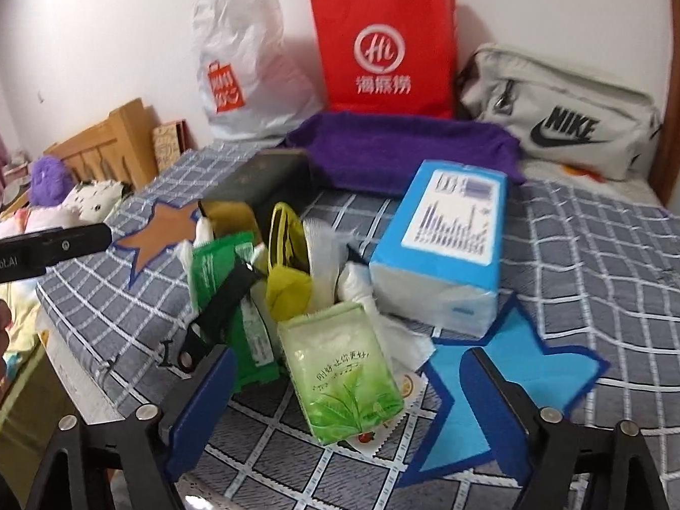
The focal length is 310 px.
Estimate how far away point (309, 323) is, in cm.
17.7
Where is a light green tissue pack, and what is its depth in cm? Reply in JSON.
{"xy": [347, 392], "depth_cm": 16.1}
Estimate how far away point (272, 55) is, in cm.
44.0
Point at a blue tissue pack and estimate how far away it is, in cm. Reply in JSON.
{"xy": [433, 266], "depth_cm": 19.8}
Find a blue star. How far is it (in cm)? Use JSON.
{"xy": [557, 375], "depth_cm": 17.3}
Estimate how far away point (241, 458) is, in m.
0.166
